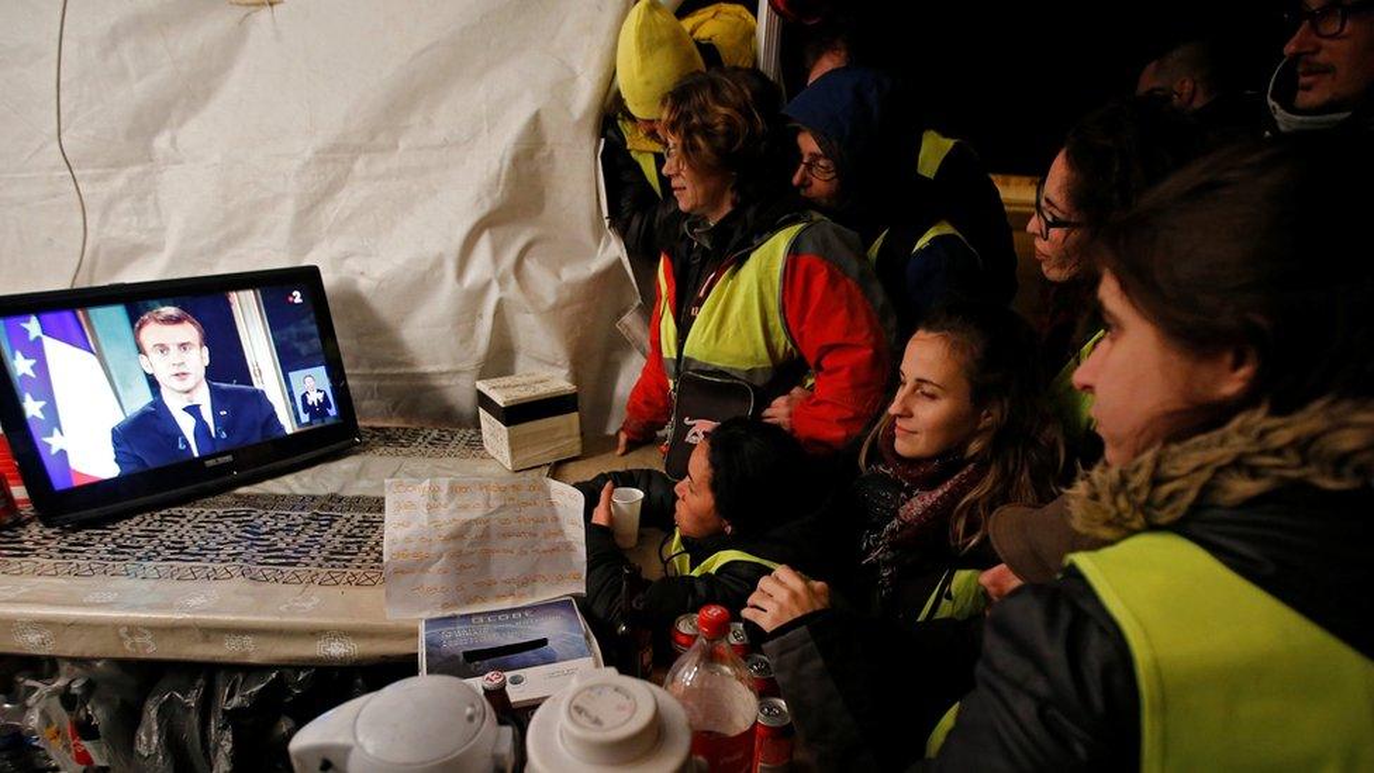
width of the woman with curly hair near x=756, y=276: 44 cm
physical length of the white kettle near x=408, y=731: 22 cm
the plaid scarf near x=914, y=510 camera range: 130 cm
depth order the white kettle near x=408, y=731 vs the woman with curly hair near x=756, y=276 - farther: the woman with curly hair
